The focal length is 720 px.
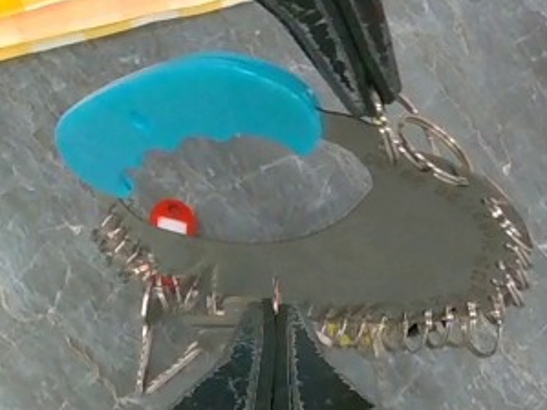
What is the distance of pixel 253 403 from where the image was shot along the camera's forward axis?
9.4cm

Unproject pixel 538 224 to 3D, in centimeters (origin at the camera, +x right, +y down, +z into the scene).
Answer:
(15.6, 1.1, 41.8)

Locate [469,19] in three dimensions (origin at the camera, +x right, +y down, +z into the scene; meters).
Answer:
(0.122, -0.115, 0.445)

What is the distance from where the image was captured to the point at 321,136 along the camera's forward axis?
0.17m

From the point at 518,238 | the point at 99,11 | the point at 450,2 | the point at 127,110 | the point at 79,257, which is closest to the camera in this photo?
the point at 518,238

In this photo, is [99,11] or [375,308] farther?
[99,11]

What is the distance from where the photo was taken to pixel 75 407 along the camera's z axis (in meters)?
0.32

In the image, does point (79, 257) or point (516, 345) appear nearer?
point (79, 257)

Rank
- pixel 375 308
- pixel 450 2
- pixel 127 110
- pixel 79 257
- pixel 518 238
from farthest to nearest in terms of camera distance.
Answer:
1. pixel 450 2
2. pixel 79 257
3. pixel 375 308
4. pixel 127 110
5. pixel 518 238

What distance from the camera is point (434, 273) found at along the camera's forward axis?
0.633 ft

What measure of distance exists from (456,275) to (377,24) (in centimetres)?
7.7

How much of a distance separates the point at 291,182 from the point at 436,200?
210 mm

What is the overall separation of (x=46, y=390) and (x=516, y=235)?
23.2 centimetres

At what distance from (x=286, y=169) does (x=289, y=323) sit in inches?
9.95

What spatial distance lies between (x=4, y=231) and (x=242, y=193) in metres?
0.12

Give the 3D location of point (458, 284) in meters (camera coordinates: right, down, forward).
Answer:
(0.050, 0.021, 0.191)

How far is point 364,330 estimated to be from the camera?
0.23 m

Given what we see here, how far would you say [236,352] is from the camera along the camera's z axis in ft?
0.38

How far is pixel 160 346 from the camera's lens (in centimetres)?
33.8

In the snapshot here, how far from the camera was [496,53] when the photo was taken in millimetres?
444

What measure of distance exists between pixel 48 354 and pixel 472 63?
11.57 inches

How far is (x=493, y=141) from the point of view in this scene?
425mm

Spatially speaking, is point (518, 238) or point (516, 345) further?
point (516, 345)
